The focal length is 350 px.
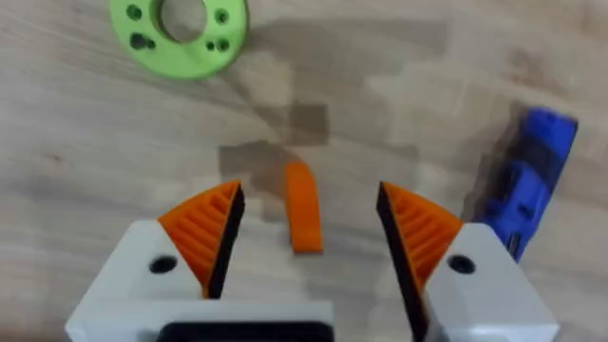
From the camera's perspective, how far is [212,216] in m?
0.179

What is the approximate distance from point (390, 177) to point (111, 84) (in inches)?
9.53

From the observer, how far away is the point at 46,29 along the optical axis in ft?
0.798

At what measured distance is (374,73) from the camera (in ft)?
0.933

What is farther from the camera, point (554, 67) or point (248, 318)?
point (554, 67)

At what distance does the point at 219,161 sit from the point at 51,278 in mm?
188

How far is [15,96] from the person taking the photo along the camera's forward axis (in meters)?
0.255

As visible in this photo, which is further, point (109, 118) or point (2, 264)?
point (2, 264)

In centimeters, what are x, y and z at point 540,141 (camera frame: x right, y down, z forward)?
(19.3, -2.1, 28.8)

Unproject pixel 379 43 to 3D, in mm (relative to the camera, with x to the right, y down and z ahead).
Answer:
(57, -98, 277)

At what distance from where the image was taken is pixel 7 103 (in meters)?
0.256

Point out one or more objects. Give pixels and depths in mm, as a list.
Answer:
- screwdriver [532,180]: 296 mm
- table [85,190]: 286 mm

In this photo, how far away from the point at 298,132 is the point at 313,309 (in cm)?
19.3

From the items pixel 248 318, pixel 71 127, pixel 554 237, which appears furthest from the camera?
pixel 554 237

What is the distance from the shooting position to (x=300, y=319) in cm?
11.3

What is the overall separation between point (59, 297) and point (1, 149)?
0.143 m

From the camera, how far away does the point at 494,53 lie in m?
0.292

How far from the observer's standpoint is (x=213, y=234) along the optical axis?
0.171 metres
